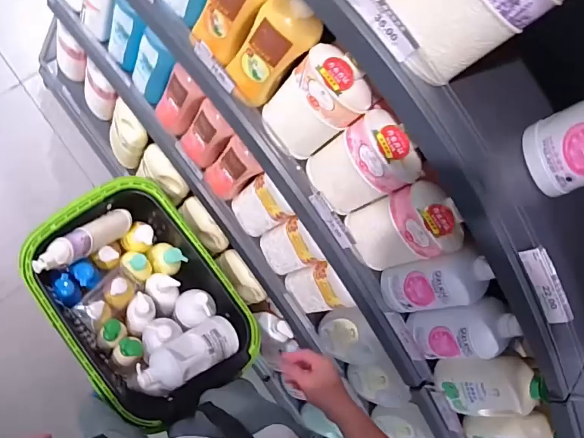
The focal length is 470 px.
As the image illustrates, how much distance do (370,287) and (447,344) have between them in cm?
16.3

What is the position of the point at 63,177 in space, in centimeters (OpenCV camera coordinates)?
(-80.7, -16.4, 152.0)

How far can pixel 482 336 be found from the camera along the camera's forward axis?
2.129 feet

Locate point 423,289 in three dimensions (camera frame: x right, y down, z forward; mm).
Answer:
(210, 104, 705)

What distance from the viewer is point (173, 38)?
0.757 meters

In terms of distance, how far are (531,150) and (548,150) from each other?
27 millimetres

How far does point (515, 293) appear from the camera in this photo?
514 mm

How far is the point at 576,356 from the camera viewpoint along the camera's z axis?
0.504 m

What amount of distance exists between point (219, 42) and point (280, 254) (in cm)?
48.9

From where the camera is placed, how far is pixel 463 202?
20.44 inches

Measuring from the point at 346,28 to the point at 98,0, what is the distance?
662mm

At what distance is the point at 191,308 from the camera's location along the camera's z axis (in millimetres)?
1010

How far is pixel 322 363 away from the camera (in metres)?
0.669

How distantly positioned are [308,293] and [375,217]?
33.7 cm

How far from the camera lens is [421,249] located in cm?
66.1

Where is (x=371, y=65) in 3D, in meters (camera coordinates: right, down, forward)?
(0.096, -0.170, 0.502)

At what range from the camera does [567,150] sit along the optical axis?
1.600ft
